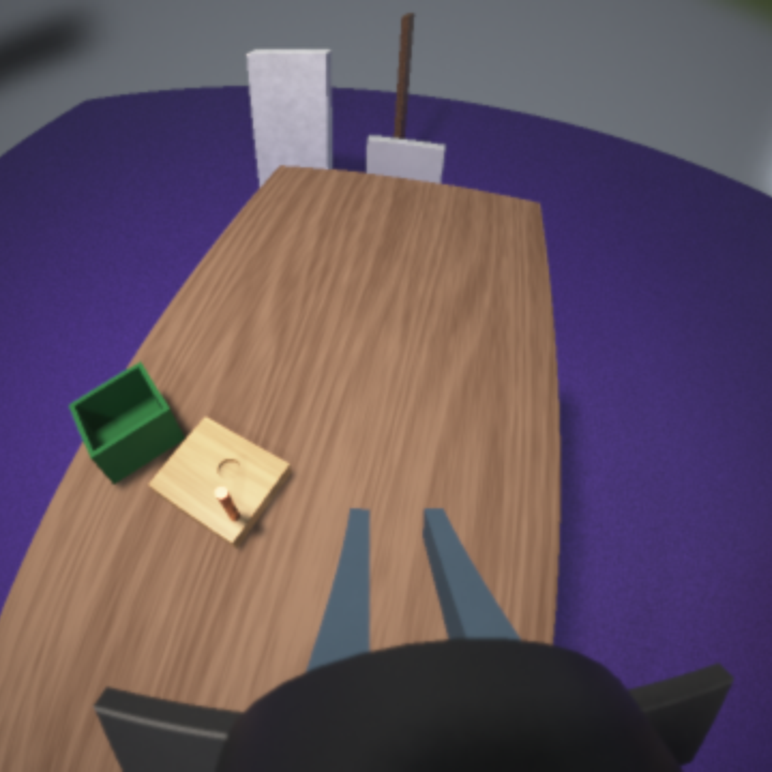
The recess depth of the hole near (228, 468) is 0.6 centimetres.
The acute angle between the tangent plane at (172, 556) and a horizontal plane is 0 deg.
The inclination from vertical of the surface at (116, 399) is 1 deg.
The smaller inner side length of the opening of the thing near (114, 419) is 6.8 centimetres.
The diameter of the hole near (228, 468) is 2.3 centimetres.
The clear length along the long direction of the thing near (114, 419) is 8.2 centimetres.
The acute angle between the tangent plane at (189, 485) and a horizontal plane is 0 deg.
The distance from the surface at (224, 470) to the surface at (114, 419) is 15.5 centimetres.
